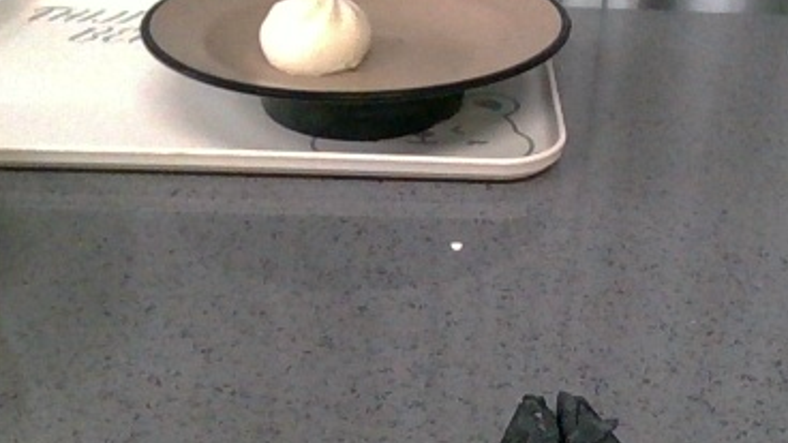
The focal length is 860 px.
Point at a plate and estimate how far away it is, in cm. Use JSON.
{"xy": [455, 28], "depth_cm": 52.6}
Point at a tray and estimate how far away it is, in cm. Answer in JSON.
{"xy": [46, 78], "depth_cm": 52.2}
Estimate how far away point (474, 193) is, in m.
0.41
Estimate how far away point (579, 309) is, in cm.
32.8
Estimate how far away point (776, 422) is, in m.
0.28
